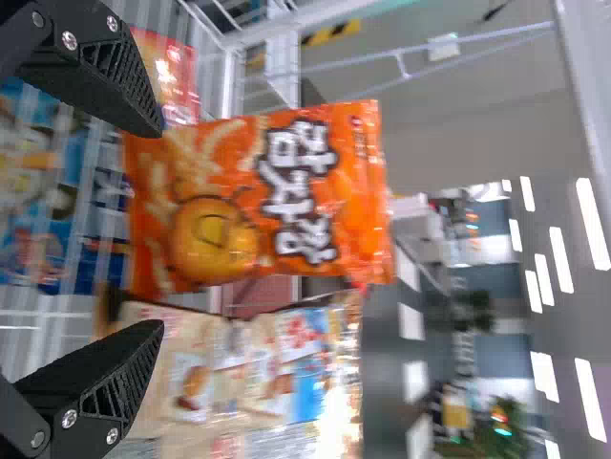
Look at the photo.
### depth check: the surface at [399, 15] beyond the beige bag located at [258, 373]? (yes/no)
It may not be in the frame, in which case answer "absent".
Yes

### Need depth of the orange bag located at [258, 201] from the camera. Give it in mm. It may not be in the frame, in which case answer "absent".
294

